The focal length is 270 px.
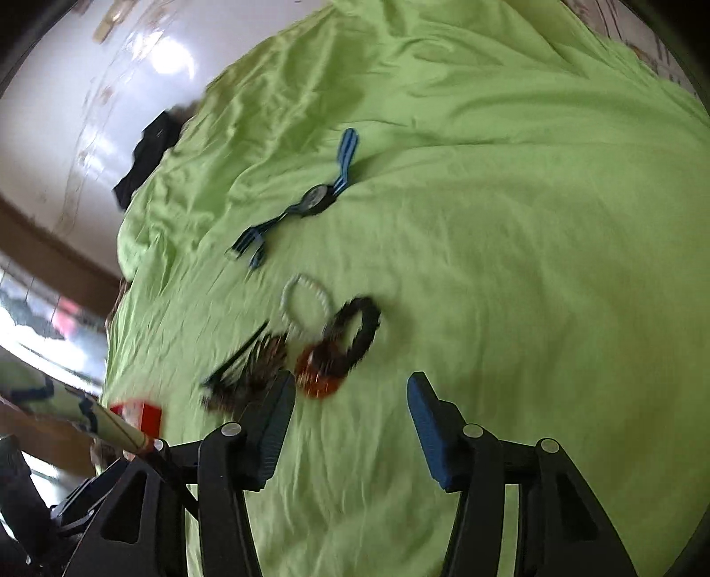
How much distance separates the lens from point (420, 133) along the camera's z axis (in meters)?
0.208

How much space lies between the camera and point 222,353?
0.252 meters

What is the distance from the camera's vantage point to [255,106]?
28.4 centimetres

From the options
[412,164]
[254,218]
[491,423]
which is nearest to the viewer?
[491,423]

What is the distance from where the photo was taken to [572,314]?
0.100m

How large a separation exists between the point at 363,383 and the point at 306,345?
2.33 inches

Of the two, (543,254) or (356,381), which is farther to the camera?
(356,381)

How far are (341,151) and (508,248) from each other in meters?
0.172

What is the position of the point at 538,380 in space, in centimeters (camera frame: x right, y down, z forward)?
(8.7, 3.4, 10.0)

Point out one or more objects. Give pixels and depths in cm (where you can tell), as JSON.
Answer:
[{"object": "watch", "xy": [317, 199], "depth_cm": 27.1}, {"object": "black bracelet", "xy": [359, 333]}, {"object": "white bracelet", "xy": [306, 306]}]

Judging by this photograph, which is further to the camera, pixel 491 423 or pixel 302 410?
pixel 302 410

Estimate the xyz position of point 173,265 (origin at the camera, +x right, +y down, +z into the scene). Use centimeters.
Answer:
(-37.3, -8.7, 48.4)

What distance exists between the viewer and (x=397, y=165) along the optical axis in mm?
220

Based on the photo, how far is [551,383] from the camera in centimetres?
9.6

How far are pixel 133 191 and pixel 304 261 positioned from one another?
2.060 feet

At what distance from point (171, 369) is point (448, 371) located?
1.178 ft

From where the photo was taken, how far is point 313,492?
0.143 metres

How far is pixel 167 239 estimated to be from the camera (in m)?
0.463
